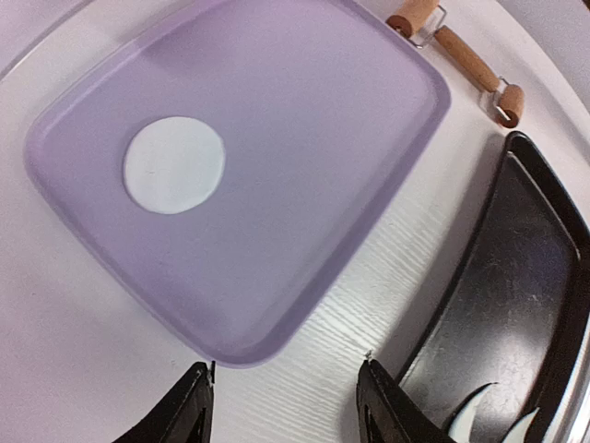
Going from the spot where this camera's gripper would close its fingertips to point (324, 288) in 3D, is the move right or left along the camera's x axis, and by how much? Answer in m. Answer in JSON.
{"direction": "right", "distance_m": 0.025}

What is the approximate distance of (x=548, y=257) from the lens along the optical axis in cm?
26.5

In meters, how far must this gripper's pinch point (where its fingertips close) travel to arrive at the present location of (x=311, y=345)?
0.10

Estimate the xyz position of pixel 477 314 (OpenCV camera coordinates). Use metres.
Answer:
(0.162, 0.083, 0.224)

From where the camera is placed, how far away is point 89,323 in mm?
158

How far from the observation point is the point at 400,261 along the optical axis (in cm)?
21.6

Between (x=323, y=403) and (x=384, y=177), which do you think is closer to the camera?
(x=323, y=403)

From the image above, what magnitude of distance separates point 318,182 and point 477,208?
0.16 metres

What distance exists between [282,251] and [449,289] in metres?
0.12

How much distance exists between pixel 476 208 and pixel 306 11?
0.23 meters

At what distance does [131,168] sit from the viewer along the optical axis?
18.1 centimetres

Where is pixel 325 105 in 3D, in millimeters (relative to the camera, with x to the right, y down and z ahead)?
(30, -83, 225)

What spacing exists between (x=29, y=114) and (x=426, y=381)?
36.4 centimetres

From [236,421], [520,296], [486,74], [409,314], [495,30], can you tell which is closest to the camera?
[236,421]

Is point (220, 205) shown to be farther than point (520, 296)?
No

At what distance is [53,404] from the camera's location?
139 mm

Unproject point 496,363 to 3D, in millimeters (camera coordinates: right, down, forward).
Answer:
(191, 134, 220)

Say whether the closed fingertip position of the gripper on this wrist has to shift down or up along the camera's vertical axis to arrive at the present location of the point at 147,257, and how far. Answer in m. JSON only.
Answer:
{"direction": "up", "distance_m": 0.028}

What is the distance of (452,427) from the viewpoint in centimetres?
19.4

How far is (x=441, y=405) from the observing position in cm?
19.9

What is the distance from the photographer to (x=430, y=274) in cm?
22.1

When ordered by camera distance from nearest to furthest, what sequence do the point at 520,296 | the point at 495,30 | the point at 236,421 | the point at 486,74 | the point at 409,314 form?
the point at 236,421, the point at 409,314, the point at 520,296, the point at 486,74, the point at 495,30

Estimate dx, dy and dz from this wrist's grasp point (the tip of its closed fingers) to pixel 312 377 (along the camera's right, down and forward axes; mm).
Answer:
(17, 51, 91)

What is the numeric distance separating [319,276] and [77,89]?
22.0cm

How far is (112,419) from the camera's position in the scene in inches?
5.82

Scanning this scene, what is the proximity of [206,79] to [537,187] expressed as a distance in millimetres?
363

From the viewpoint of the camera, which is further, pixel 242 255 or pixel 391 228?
pixel 391 228
